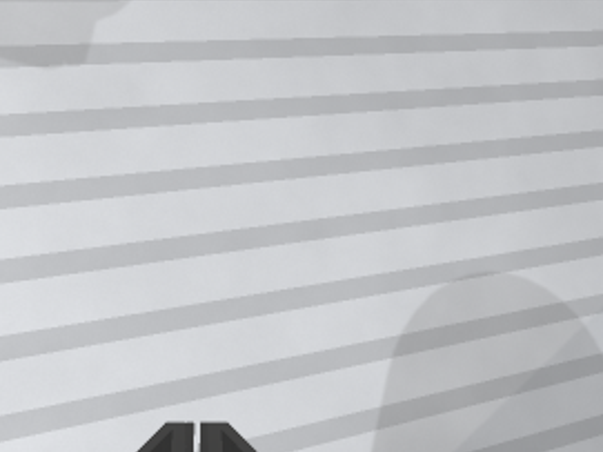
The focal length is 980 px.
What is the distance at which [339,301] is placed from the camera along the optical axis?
0.35 meters

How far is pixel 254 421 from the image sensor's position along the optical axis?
1.075 feet

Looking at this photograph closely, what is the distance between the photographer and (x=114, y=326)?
12.20 inches

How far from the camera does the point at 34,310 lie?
298 millimetres

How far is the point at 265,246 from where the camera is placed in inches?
13.49

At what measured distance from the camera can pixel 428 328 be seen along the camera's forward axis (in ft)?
1.21
